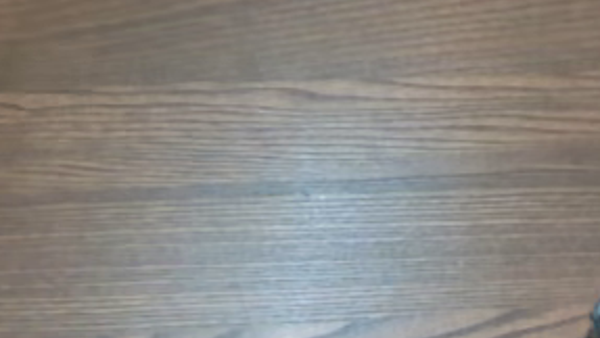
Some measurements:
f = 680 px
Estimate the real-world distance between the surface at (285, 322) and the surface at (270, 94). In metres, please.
0.152
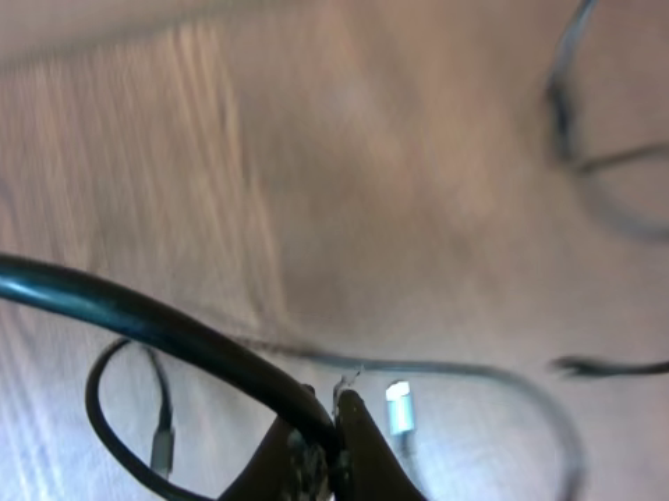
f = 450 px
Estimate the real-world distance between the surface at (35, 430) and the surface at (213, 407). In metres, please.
0.113
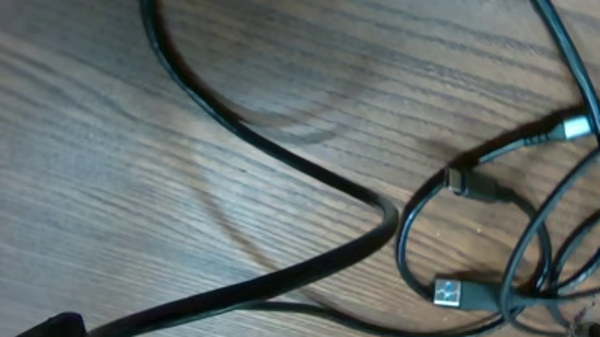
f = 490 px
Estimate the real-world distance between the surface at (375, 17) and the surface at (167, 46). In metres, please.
0.072
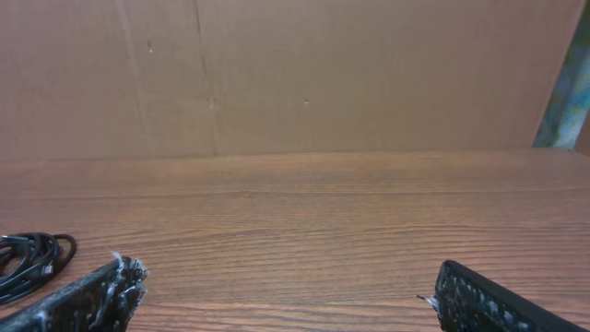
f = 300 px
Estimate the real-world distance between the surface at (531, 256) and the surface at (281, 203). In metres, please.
0.321
